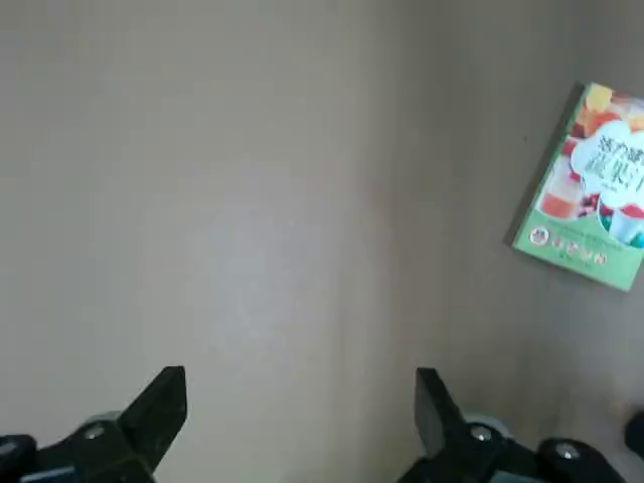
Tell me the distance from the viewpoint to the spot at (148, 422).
Around 11.2 centimetres.
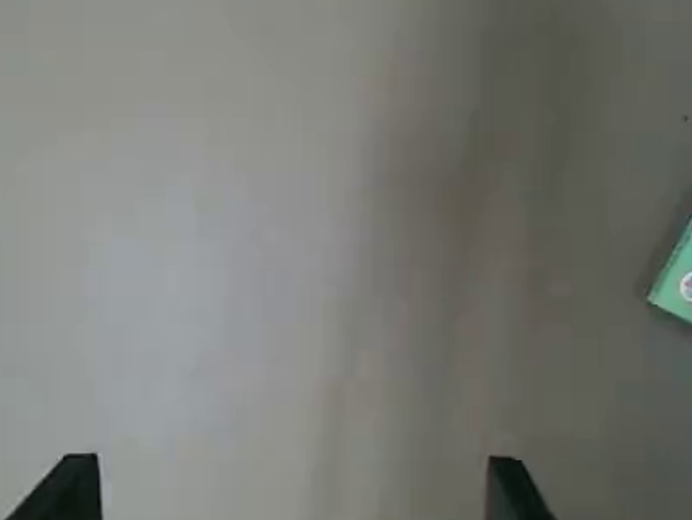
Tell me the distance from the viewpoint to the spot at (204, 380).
Around 55.7 centimetres.
